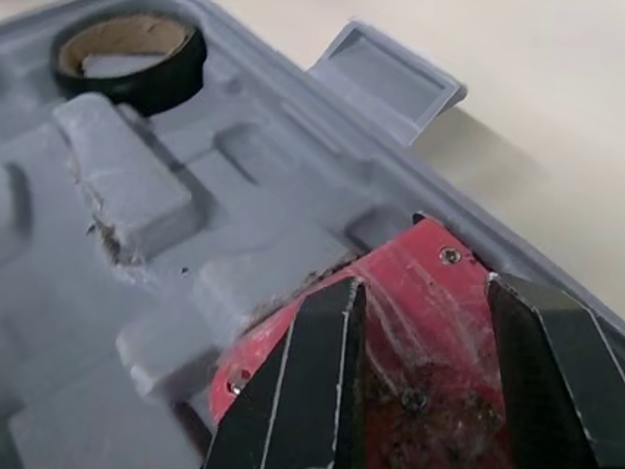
how far away is the surface at <240, 155> from the camera in this shot

15.3 cm.

Can you estimate how far the surface at <391, 222> is from the surface at <387, 262>?

2.6 cm.

depth check: the surface at <74, 83> vs the surface at <387, 262>, which is farther

The surface at <74, 83>.

hey which is further back, the surface at <466, 424> or the surface at <391, 222>

The surface at <391, 222>.

The surface at <271, 302> is how far from the camera?

11.7 cm.

How far does the camera sit from the surface at <18, 440>?

10.7 cm.

